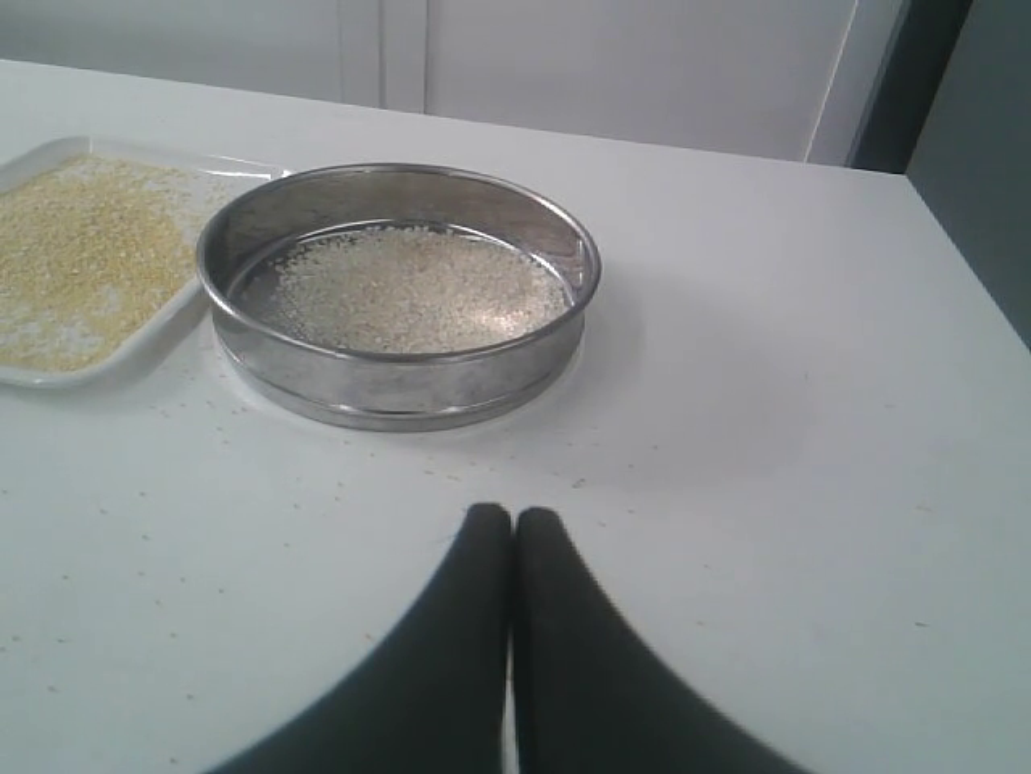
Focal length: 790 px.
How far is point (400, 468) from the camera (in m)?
0.353
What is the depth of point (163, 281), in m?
0.446
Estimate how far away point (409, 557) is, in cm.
31.5
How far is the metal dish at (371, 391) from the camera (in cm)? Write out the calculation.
Actual span ≈ 17.9 cm
Edge pixels: (211, 297), (590, 297)
Span in pixels = 590 - 211 = 379 px
Distance = focal length · actual span / span in pixels = 790 · 17.9 / 379 = 37.3 cm
